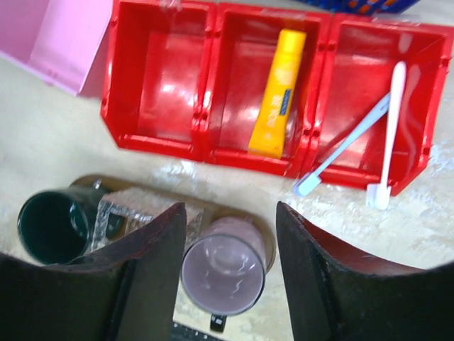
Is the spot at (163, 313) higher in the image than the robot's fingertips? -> No.
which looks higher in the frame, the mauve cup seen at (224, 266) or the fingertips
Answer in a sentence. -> The fingertips are higher in the frame.
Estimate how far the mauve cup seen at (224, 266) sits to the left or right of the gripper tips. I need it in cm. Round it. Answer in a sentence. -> The sideways correction needed to align the end effector with the mauve cup seen at (224, 266) is 1 centimeter left.
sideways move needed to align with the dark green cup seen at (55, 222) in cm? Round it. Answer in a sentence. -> Lining my fingers up with the dark green cup seen at (55, 222) takes a sideways move of 23 centimeters left.
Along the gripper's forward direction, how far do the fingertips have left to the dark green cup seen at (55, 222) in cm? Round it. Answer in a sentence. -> The approach-axis offset between the TCP and the dark green cup seen at (55, 222) is 10 centimeters.
